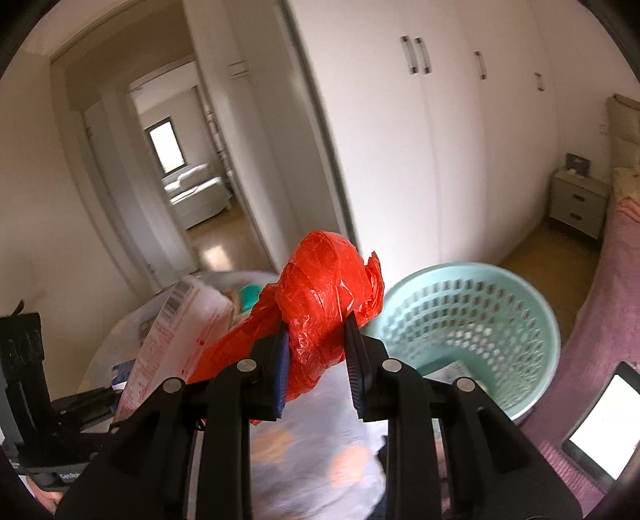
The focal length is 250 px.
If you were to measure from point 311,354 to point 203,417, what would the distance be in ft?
0.184

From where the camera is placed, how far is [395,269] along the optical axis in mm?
782

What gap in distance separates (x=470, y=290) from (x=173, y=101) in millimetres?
5476

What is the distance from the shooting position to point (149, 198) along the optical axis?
1.841 m

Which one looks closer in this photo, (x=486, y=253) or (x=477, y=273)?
(x=477, y=273)

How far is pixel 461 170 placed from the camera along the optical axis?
29.38 inches

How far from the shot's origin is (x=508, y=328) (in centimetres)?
31.1

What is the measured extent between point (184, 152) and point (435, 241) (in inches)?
198.12

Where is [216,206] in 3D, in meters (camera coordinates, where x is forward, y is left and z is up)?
(3.575, 1.617, 0.833)

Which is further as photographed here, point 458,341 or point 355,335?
point 458,341

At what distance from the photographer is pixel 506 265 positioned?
1161 millimetres

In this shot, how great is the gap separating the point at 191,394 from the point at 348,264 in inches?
3.38

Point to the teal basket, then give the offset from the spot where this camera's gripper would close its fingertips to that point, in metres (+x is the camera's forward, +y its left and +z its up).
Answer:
(480, 320), offset (0.239, -0.290, -0.074)

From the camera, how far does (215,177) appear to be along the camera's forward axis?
4124 mm

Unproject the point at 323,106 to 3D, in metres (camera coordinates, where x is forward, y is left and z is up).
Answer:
(0.473, -0.007, 0.339)

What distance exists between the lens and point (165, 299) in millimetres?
468

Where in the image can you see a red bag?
(323, 296)

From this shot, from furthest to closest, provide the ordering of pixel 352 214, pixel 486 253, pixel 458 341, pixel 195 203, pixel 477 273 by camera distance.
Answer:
pixel 195 203, pixel 486 253, pixel 352 214, pixel 458 341, pixel 477 273

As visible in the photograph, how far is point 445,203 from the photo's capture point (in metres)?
0.773
